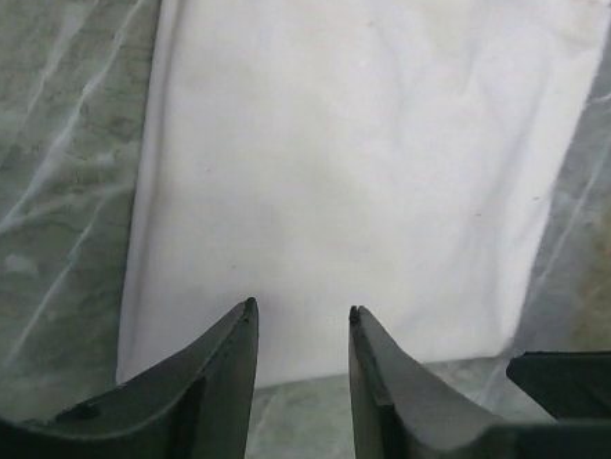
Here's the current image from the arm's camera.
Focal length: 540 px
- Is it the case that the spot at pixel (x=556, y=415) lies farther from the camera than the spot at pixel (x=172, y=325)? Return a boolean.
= true
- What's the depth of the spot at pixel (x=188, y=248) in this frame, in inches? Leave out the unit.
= 7.5
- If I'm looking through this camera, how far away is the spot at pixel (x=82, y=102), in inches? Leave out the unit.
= 6.5
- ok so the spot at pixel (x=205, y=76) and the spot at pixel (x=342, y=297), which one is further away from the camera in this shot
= spot at pixel (x=342, y=297)
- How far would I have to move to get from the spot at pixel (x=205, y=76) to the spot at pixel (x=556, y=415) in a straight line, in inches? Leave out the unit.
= 9.8
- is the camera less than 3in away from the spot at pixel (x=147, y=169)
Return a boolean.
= false
